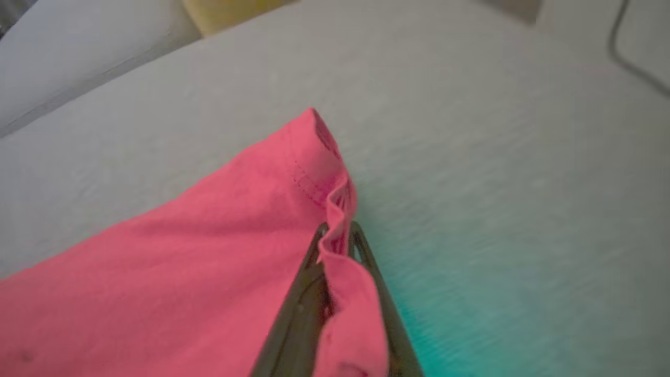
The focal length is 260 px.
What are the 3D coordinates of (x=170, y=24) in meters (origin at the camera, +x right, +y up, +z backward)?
(-0.320, 0.358, -0.485)

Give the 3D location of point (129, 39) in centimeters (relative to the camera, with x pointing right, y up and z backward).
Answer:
(-37.5, 30.9, -45.0)

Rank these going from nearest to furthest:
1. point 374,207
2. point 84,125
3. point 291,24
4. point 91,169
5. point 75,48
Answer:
1. point 374,207
2. point 91,169
3. point 84,125
4. point 291,24
5. point 75,48

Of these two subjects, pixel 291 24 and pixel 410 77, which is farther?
pixel 291 24

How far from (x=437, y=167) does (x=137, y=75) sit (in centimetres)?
33.0

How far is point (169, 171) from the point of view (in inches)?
6.90

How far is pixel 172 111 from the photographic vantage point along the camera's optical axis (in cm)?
21.7

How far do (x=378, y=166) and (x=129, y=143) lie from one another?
0.645 feet

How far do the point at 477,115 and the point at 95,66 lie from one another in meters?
0.591

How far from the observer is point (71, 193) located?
0.181 meters

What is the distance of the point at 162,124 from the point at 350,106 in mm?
154

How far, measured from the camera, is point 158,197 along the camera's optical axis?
164 millimetres

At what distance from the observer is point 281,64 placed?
23.3 centimetres

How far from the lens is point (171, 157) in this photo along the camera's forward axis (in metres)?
0.183

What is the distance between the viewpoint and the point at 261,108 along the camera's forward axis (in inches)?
7.81

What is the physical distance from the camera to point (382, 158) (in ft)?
0.513

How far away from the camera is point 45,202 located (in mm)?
181

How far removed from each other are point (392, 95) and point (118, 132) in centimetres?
22.6

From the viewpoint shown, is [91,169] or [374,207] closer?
[374,207]

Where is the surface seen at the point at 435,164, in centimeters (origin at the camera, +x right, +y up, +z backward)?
(5.8, 2.6, -14.8)

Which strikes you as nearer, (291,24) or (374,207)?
(374,207)

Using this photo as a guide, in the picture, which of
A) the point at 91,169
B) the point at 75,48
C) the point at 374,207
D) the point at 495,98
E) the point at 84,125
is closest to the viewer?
the point at 374,207

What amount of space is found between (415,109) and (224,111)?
0.478ft
